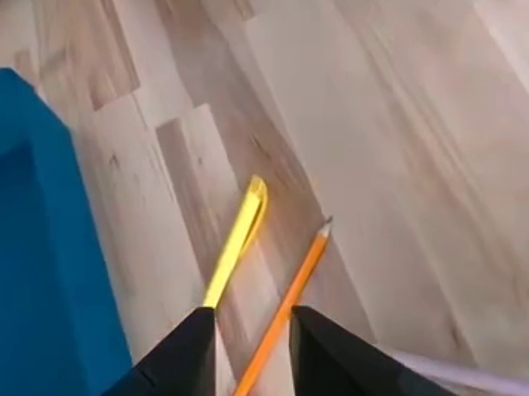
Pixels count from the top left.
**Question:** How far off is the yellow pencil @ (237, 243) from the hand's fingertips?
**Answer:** 20.5 centimeters

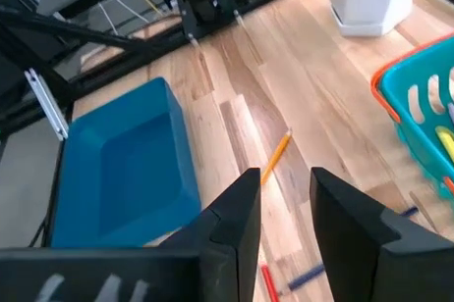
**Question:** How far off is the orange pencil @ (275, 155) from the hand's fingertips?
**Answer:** 33.5 centimeters

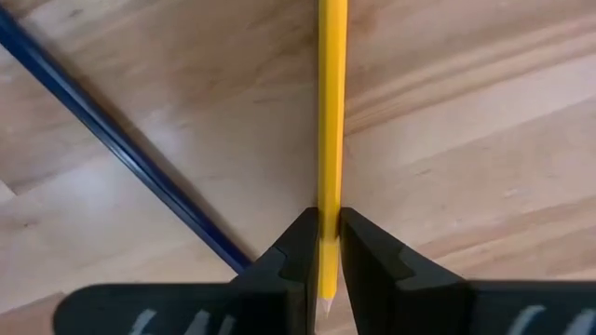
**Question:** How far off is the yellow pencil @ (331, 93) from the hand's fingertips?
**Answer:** 4.5 centimeters

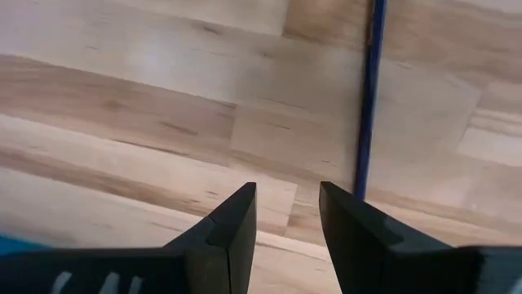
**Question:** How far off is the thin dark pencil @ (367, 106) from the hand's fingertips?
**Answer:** 8.2 centimeters

